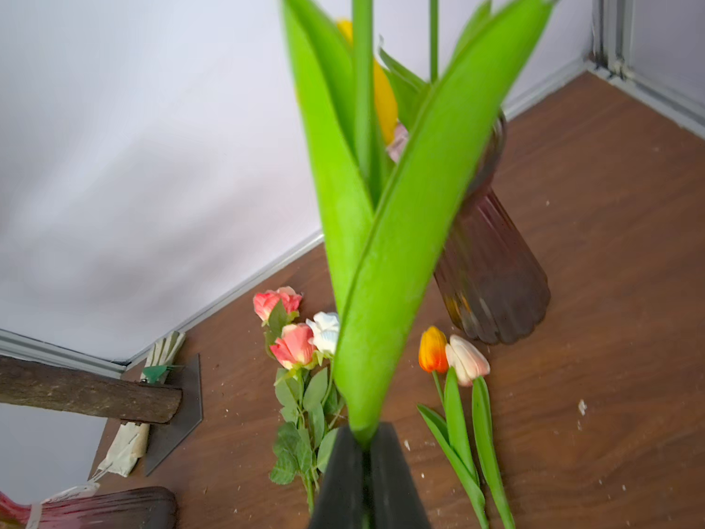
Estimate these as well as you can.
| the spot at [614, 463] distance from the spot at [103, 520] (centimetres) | 57.7 |
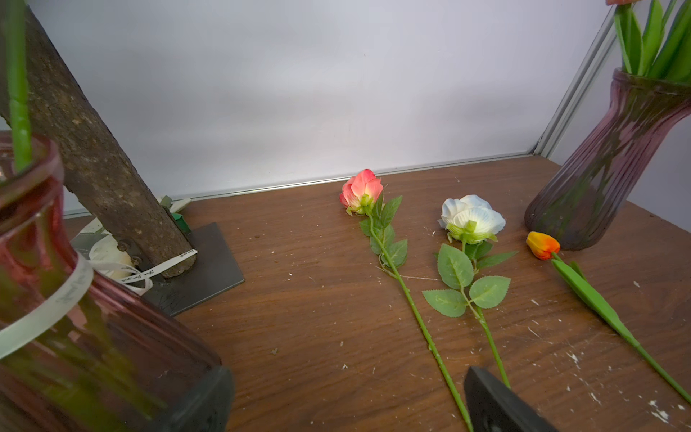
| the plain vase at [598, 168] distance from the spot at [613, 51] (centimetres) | 43.1 |
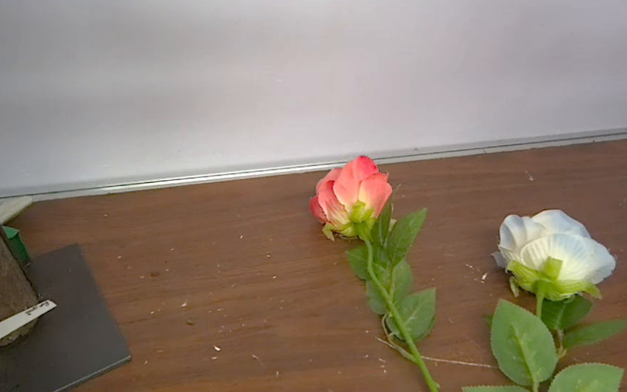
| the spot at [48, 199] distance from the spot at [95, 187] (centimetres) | 4.5 |
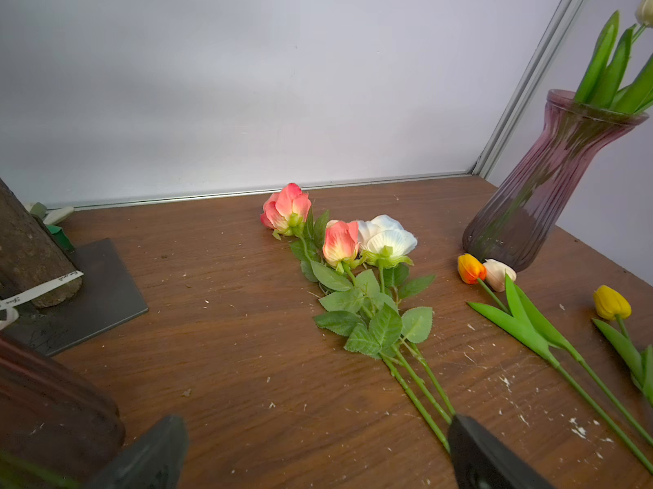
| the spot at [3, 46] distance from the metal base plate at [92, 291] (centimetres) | 28.3 |
